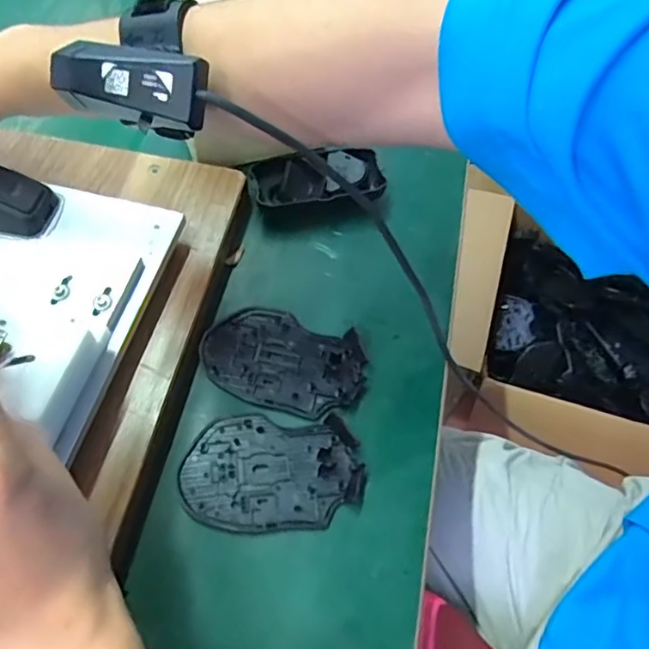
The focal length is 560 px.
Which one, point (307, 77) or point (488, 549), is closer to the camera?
point (307, 77)

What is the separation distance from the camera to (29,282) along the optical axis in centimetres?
36.1

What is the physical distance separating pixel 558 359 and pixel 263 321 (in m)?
0.608

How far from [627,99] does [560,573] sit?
0.418m

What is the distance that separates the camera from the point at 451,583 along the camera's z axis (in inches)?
21.43

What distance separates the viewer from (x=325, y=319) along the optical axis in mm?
437

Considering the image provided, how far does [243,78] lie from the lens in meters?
0.280

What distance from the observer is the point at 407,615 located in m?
0.346

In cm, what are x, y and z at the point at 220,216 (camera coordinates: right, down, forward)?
(-8.3, -8.6, 44.0)

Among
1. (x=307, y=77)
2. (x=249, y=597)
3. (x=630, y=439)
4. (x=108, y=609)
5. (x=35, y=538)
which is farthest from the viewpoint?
(x=630, y=439)

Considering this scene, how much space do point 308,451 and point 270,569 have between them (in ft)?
0.249

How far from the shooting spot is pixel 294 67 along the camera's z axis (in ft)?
0.897

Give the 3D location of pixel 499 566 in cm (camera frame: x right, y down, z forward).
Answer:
(15.6, 21.7, 52.3)

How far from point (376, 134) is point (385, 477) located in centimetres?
22.0

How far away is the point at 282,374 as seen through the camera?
40.5 centimetres

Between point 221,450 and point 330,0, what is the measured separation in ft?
0.888

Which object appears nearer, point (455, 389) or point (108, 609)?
point (108, 609)

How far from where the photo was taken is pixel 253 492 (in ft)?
1.197

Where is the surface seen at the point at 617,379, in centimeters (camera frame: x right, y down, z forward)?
(43.5, 8.0, 87.2)

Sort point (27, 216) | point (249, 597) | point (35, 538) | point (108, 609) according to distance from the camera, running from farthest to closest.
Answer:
point (27, 216)
point (249, 597)
point (108, 609)
point (35, 538)

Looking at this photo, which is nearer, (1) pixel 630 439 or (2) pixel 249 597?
(2) pixel 249 597

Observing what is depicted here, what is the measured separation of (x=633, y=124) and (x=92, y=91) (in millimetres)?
233

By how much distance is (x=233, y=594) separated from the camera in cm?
34.5
